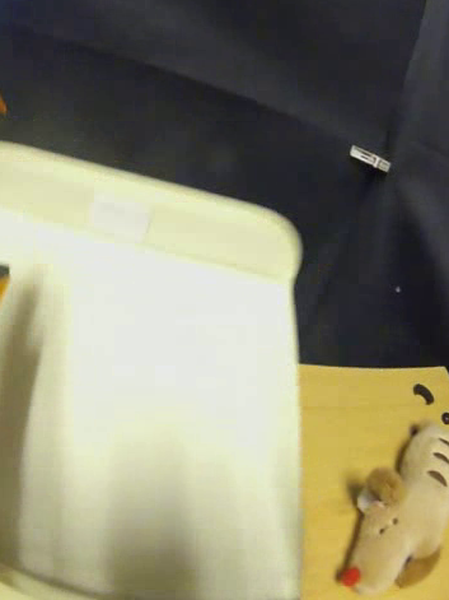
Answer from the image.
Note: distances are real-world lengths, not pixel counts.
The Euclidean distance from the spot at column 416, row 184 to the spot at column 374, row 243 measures 0.172 metres.
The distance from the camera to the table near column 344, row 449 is 0.496 metres.
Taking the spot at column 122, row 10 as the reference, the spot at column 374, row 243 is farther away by 0.299 metres.
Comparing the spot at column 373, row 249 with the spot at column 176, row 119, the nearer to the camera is the spot at column 176, row 119.
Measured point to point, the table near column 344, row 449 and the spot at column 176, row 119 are 0.645 metres apart.
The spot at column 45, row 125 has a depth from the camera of 0.684 metres.
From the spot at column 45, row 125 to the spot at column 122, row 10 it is 0.285 metres.
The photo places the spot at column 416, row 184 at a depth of 0.784 metres.
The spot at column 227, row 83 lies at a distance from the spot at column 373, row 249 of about 0.516 metres.
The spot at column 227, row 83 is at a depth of 0.704 metres.
